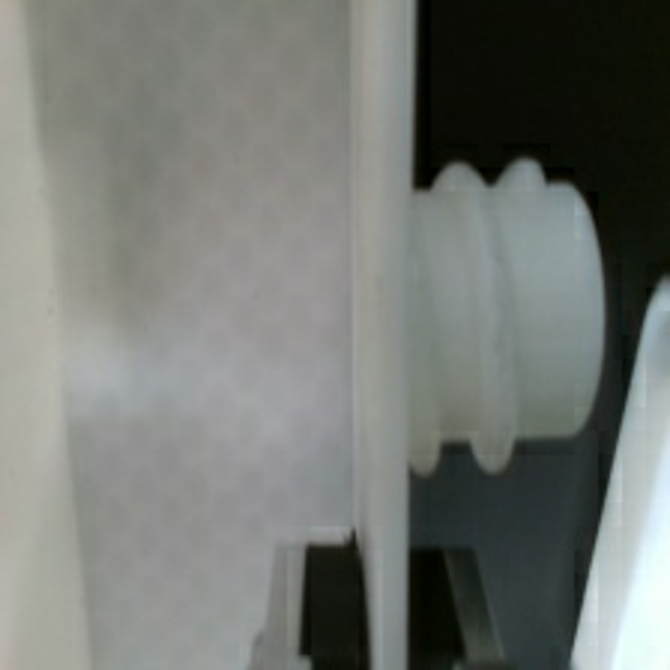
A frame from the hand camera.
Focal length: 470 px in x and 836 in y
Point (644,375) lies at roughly 95 mm from the camera.
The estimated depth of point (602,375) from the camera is 101 mm.
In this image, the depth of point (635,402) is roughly 97 mm.
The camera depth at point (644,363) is 96 mm.
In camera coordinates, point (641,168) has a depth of 94 mm.
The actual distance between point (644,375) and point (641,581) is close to 24 mm.
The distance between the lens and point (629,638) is 98 mm.
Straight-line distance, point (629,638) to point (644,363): 32 mm.
